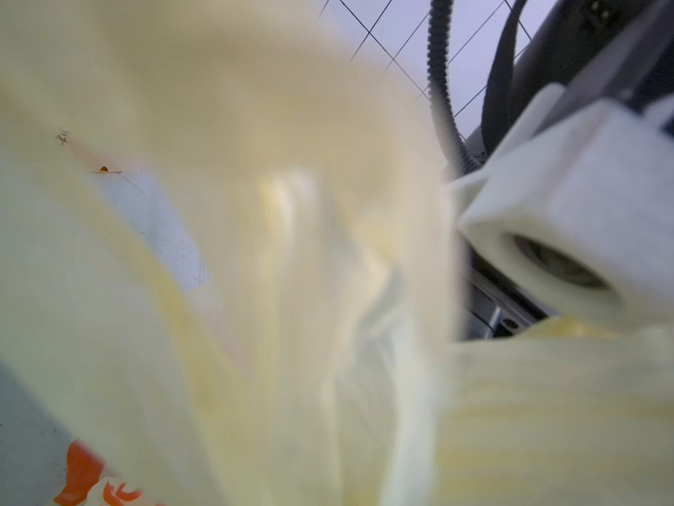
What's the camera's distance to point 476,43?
52.0 centimetres
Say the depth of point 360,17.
51.3 centimetres
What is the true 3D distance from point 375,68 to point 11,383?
63.5 centimetres
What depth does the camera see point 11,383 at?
19.9 centimetres
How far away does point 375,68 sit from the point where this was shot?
55.7 centimetres
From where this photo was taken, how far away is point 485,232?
6.9 centimetres
